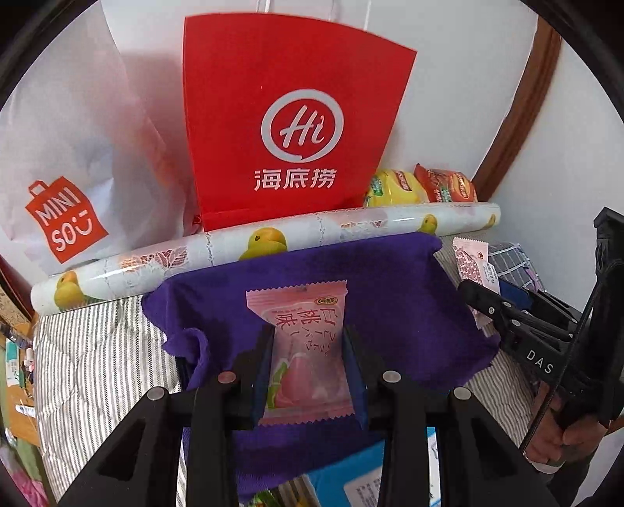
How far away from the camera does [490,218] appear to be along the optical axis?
401mm

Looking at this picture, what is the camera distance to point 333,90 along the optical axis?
0.582ft

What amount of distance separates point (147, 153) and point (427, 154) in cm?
50.3

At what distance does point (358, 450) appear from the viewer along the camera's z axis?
0.144m

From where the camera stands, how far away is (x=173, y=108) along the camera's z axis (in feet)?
0.706

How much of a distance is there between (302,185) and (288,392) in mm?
226

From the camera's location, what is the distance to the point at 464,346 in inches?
9.26

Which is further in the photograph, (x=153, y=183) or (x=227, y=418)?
(x=153, y=183)

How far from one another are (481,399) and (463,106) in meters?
0.530

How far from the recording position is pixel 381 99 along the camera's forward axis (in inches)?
7.68

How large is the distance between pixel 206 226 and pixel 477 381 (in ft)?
1.310

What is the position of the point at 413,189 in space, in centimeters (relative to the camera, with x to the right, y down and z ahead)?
(19.0, -14.6, 38.5)

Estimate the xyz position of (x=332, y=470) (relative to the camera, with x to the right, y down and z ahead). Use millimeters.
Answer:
(17, 138, 122)

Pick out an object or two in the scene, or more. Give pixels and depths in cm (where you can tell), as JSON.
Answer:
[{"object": "purple cloth", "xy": [351, 273], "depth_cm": 29.4}, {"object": "white Miniso bag", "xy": [66, 176]}, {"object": "pink peach-flavour candy packet", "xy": [302, 351], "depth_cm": 12.2}, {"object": "red paper bag", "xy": [289, 117], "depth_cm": 19.1}, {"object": "striped sheet", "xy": [98, 351]}]

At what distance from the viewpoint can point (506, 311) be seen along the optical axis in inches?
4.60

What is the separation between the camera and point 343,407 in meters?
0.105

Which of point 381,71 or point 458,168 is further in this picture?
point 458,168

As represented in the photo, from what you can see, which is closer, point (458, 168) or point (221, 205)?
point (221, 205)
